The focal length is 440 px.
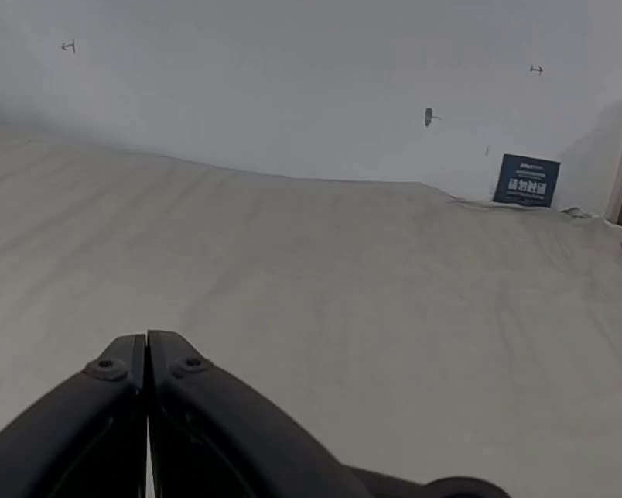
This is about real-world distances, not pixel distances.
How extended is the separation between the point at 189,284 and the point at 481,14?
0.90 meters

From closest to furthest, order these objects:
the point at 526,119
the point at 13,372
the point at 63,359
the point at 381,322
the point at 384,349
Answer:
the point at 13,372 < the point at 63,359 < the point at 384,349 < the point at 381,322 < the point at 526,119

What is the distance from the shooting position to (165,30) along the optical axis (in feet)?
3.16

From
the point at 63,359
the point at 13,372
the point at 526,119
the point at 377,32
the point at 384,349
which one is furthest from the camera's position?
the point at 526,119

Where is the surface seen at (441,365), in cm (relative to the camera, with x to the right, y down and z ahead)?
(16.2, 14.1, 52.5)

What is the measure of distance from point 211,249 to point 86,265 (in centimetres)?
19.3

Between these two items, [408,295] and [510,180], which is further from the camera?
[510,180]

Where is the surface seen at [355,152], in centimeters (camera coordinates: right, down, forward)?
(11.5, -23.2, 108.7)

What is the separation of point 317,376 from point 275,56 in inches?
30.83

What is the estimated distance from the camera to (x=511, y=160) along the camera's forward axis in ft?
3.55

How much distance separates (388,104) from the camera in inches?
40.62

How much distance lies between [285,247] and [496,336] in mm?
351

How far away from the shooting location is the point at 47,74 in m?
1.02

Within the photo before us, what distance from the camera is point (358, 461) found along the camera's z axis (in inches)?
15.44

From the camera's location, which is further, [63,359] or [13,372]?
[63,359]

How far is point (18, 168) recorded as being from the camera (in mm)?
792

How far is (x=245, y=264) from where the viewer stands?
64.9 cm

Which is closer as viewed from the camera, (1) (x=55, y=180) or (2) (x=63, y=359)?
(2) (x=63, y=359)

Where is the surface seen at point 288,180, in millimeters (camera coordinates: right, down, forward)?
(-50, -153, 999)

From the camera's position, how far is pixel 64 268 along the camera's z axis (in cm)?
53.7

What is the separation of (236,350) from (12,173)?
2.189 feet

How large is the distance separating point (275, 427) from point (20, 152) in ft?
3.56

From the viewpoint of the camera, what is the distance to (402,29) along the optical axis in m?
0.95
